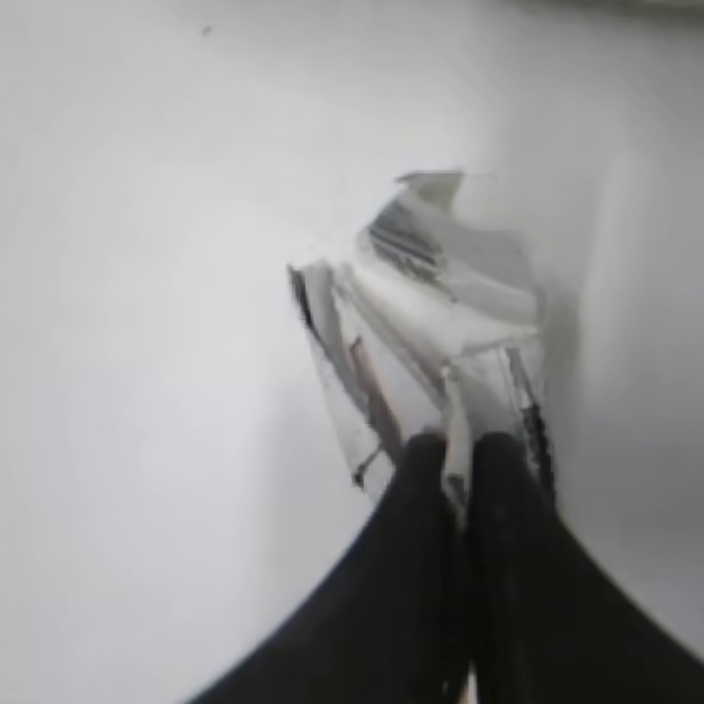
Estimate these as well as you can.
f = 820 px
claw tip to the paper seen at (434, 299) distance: 0.034 metres.
